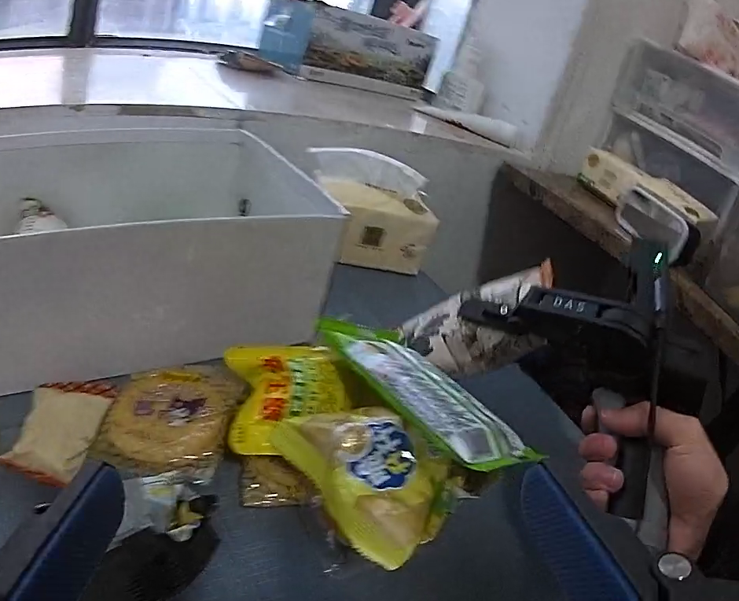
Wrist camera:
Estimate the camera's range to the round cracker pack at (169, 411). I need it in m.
Estimated at 0.275 m.
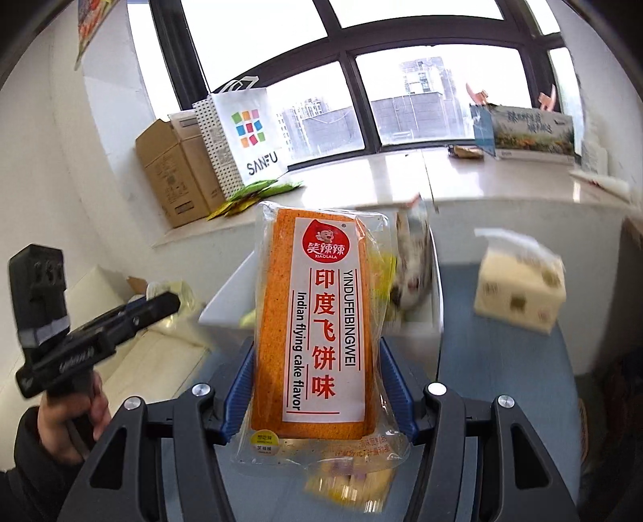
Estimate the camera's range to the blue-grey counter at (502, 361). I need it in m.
Estimated at 0.234 m.
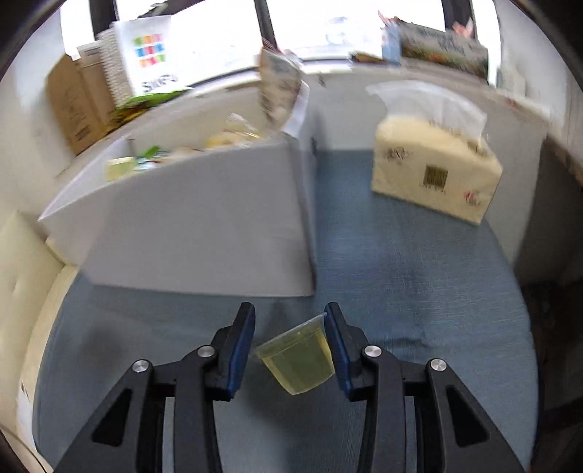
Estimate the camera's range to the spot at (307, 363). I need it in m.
Estimated at 0.105 m.
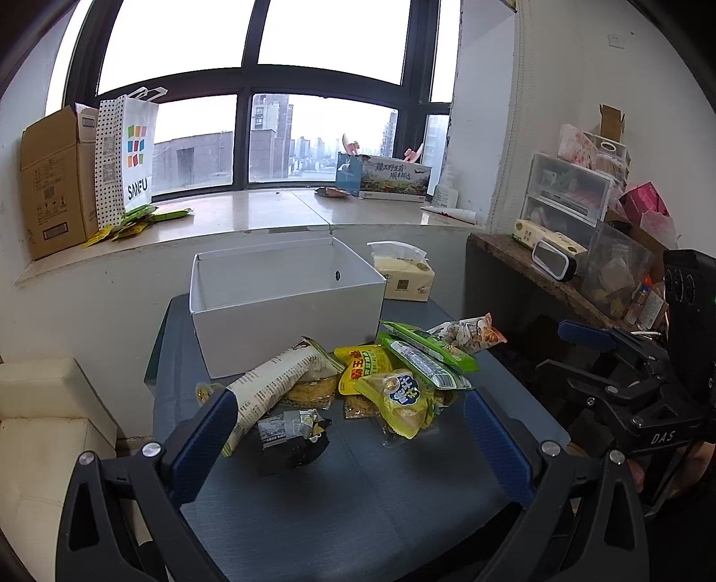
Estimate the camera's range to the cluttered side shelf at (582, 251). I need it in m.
Estimated at 0.570 m.
